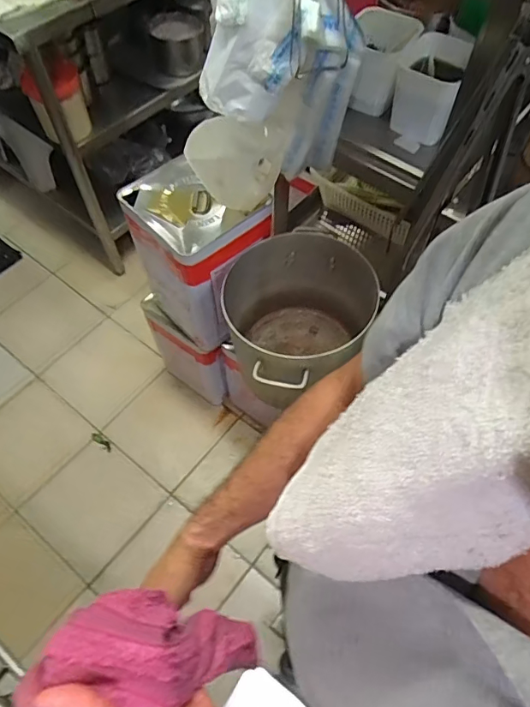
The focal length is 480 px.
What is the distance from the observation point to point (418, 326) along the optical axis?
0.886 ft

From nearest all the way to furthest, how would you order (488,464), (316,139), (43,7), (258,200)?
(488,464)
(316,139)
(258,200)
(43,7)

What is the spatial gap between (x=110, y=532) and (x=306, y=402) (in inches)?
44.25

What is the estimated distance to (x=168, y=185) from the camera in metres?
1.019

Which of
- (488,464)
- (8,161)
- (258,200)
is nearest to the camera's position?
(488,464)

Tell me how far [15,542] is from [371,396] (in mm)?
1340

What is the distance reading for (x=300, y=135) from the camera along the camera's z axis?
31.79 inches

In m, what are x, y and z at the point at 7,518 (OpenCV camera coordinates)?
(-0.710, 0.455, 1.347)

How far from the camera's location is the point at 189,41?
144.1cm

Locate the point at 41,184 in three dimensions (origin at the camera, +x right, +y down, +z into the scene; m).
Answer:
(-0.801, -0.607, 1.758)

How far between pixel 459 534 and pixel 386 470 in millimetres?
37

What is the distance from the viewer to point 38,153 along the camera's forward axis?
5.455 feet

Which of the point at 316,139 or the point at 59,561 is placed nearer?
the point at 316,139

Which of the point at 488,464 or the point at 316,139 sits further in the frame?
the point at 316,139

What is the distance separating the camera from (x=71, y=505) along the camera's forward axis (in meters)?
1.369

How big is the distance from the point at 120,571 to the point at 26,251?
1202 millimetres

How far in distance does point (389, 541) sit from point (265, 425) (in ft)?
4.096

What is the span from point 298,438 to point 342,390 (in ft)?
0.192

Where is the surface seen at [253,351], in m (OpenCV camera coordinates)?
(-0.020, -0.003, 0.918)

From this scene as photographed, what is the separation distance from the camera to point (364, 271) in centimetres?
108.4

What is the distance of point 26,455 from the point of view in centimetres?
144.0

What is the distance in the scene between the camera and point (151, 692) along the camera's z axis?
0.300 m

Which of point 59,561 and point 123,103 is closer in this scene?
point 59,561
